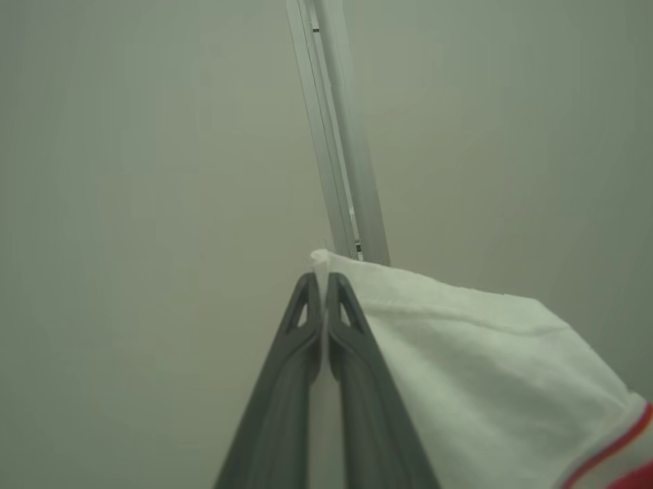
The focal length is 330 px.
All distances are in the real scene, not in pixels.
The Euclidean distance from the spot at x=100, y=352 to the spot at x=263, y=225 measures 26.5 centimetres.
The depth of the spot at x=392, y=43 is 42.6 centimetres.
The real-world distance between the spot at x=392, y=43 and the spot at x=169, y=85 is approximately 28.2 centimetres.
The spot at x=100, y=352 is at a depth of 41.3 centimetres.
A straight line from the spot at x=86, y=188 to the spot at x=75, y=191 would be 1.2 centimetres long.
